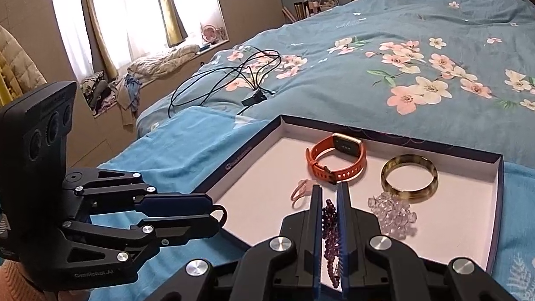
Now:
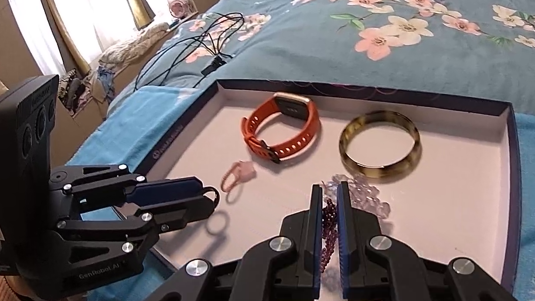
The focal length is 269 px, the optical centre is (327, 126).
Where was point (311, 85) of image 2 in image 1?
[362, 131]
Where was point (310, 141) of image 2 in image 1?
[359, 170]
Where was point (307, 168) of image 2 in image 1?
[355, 188]
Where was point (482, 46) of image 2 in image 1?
[491, 109]
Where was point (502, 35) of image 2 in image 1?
[509, 99]
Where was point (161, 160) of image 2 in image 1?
[231, 172]
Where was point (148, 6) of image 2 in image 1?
[182, 25]
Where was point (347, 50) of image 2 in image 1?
[380, 103]
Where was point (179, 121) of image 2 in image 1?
[249, 143]
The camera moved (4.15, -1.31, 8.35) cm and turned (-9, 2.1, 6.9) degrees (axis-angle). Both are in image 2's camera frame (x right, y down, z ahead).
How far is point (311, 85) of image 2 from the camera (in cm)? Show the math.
Same point in image 1: (362, 131)
Lens distortion: small
Without the rotation = (362, 131) rotated by (9, -2.1, -6.9) degrees = (350, 85)
Shift in x = 350 − 311 = 39 px
Pixels from centre = 350 − 327 = 23 px
Depth = (focal length × move right − pixels from centre × move ahead) / shift = (269 × 4.15 − 23 × 8.35) / 39 = (1116.35 − 192.05) / 39 = 924.3 / 39 = 23.7 cm
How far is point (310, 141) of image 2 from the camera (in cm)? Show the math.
Same point in image 1: (359, 170)
Lens distortion: small
Without the rotation = (359, 170) rotated by (9, -2.1, -6.9) degrees = (351, 124)
Shift in x = 351 − 310 = 41 px
Pixels from centre = 351 − 327 = 24 px
Depth = (focal length × move right − pixels from centre × move ahead) / shift = (269 × 4.15 − 24 × 8.35) / 41 = (1116.35 − 200.4) / 41 = 915.95 / 41 = 22.3 cm
